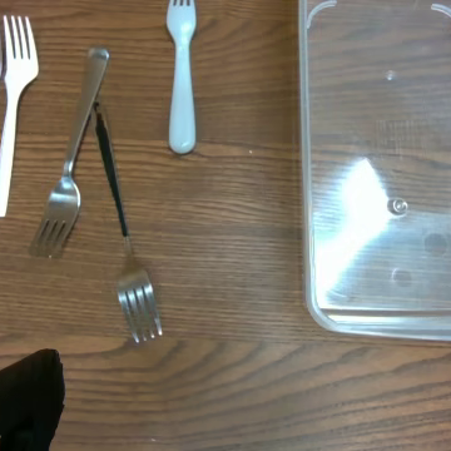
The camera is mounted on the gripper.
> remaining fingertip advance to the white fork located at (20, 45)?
Close to 313 millimeters.
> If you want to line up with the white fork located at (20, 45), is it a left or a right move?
From what I can see, left.
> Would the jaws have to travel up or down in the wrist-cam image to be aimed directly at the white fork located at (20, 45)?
Up in the wrist-cam view.
